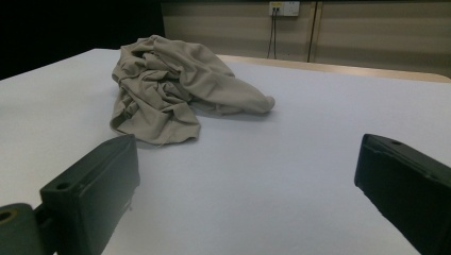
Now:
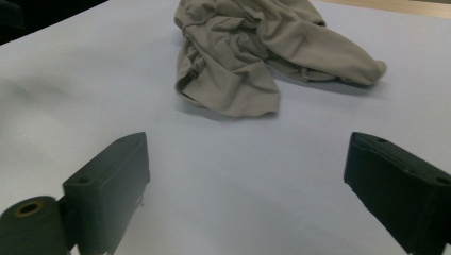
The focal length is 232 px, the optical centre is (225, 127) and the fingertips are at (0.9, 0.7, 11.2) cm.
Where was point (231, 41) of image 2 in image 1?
[158, 88]
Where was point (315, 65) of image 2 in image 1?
[224, 101]
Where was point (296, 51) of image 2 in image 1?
[210, 93]
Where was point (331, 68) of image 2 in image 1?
[235, 102]
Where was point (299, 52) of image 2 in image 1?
[212, 93]
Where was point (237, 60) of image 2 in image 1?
[164, 101]
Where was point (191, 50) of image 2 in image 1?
[126, 97]
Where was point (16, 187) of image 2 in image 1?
out of view
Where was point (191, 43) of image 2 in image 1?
[126, 92]
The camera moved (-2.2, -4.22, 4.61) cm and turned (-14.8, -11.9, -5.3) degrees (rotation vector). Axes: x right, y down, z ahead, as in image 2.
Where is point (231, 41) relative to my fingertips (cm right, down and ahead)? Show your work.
Same point in image 1: (158, 88)
Lens distortion: small
Corrected for the turn = (158, 88) rotated by (14.8, 11.9, 5.3) degrees = (212, 20)
Shift in y = 20 - 41 = -21 px
Pixels from centre = 20 - 127 = -107 px
Depth = (focal length * move down - pixels from centre * move ahead) / shift = (232 * (-4.22) - (-107) * 4.61) / (-21) = (-979.04 - (-493.27)) / (-21) = -485.77 / (-21) = 23.1 cm
Right of the camera = (x - centre x) * depth / focal length = (231 - 225) * 23.1 / 232 = 0.6 cm
Down from the camera = (y - centre y) * depth / focal length = (41 - 127) * 23.1 / 232 = -8.6 cm
Offset = (right, down, depth) - fingertips = (0.6, -8.6, 23.1) - (0.9, 0.7, 11.2) = (-0.3, -9.3, 11.9) cm
Is that point where the fingertips would close? no
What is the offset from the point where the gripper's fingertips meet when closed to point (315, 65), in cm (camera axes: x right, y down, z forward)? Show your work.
Same point in image 1: (224, 101)
Lens distortion: small
Corrected for the turn = (224, 101) rotated by (14.8, 11.9, 5.3) degrees = (280, 38)
Shift in x = 280 - 315 = -35 px
Pixels from centre = 280 - 225 = 55 px
Depth = (focal length * move right - pixels from centre * move ahead) / shift = (232 * (-2.2) - 55 * 4.61) / (-35) = (-510.4 - 253.55) / (-35) = -763.95 / (-35) = 21.8 cm
Right of the camera = (x - centre x) * depth / focal length = (315 - 225) * 21.8 / 232 = 8.5 cm
Down from the camera = (y - centre y) * depth / focal length = (65 - 127) * 21.8 / 232 = -5.8 cm
Offset = (right, down, depth) - fingertips = (8.5, -5.8, 21.8) - (0.9, 0.7, 11.2) = (7.6, -6.5, 10.6) cm
Is that point where the fingertips would close? no
